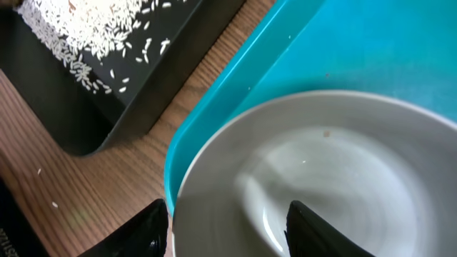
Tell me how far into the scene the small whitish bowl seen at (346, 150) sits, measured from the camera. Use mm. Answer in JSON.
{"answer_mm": 116}
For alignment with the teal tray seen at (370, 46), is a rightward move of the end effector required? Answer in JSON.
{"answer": true}
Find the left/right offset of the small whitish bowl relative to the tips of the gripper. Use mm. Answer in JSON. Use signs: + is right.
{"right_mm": 60}
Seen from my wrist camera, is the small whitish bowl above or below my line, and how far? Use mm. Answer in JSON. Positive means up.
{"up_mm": 12}
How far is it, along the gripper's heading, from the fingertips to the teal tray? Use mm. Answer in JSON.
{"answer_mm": 52}
